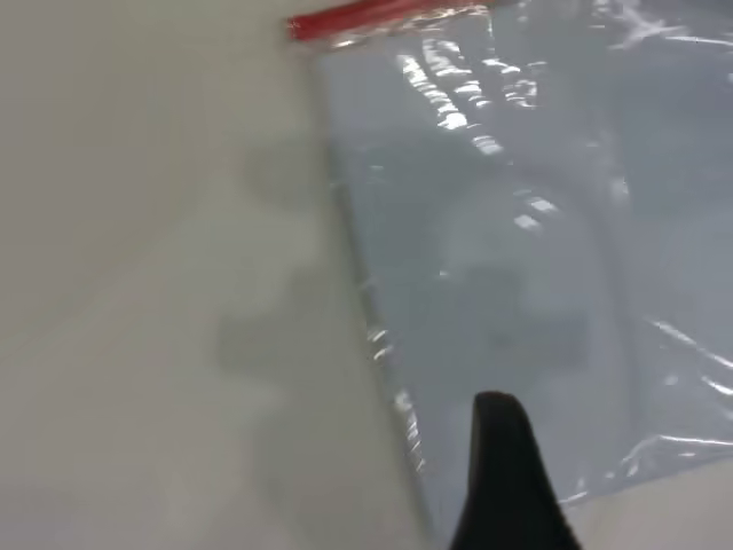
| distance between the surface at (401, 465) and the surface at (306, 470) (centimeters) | 4.3 |
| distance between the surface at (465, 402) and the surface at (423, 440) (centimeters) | 2.6 |
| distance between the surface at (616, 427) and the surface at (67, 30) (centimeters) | 29.8 |
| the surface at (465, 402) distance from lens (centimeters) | 31.4 |
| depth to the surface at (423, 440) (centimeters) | 31.5 |
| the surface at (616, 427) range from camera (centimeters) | 31.5 |
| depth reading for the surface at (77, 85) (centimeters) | 30.8 |
